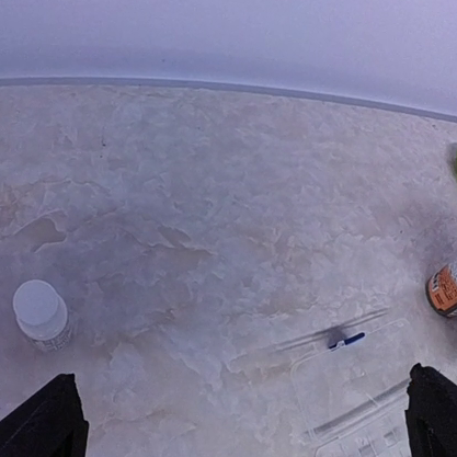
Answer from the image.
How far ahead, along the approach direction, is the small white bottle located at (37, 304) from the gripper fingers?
around 9.2 cm
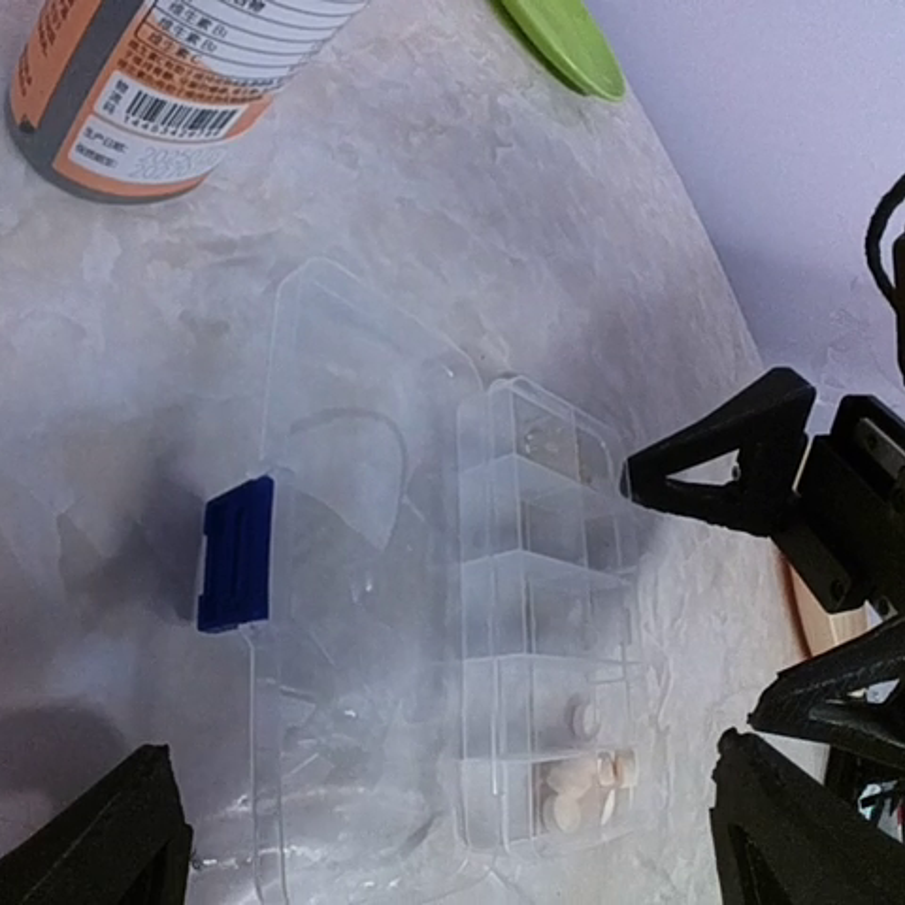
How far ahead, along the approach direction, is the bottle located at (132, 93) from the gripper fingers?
around 4.9 cm
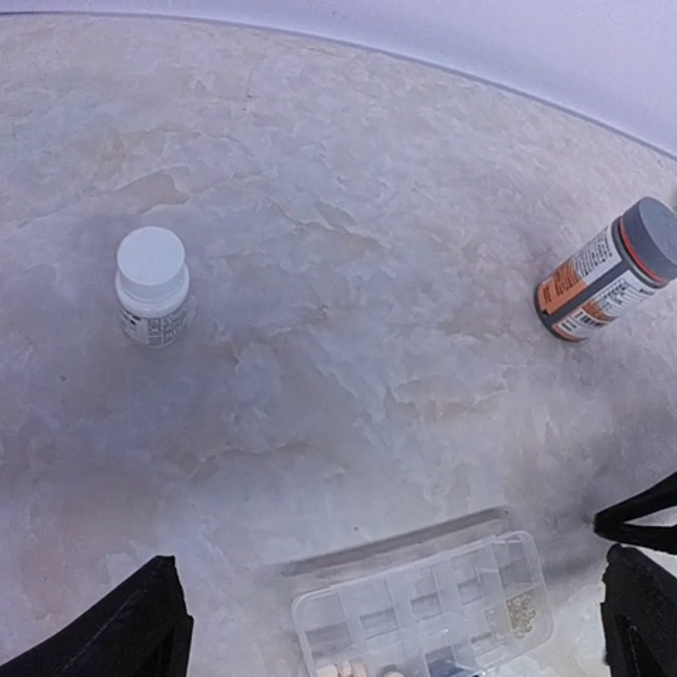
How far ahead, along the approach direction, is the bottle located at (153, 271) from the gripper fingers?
around 11.2 cm
